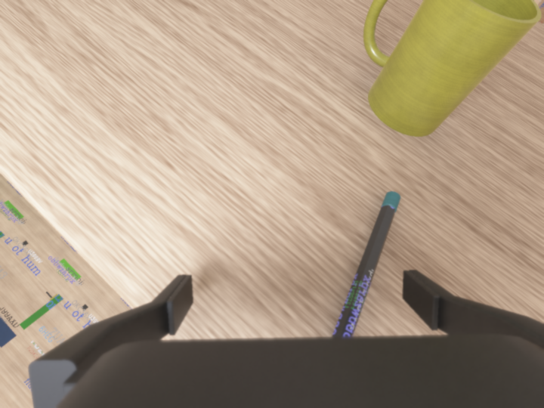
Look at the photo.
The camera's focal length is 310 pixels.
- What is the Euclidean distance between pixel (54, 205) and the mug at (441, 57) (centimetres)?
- Looks like 26.1 centimetres.
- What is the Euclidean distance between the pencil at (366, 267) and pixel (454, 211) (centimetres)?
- Looks like 10.3 centimetres.
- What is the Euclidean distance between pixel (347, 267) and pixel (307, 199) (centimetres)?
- Looks like 5.2 centimetres.
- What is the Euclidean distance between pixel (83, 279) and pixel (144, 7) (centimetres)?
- Looks like 83.7 centimetres.
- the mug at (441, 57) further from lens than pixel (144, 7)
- no
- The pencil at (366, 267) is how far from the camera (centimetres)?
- It's about 18.6 centimetres away.
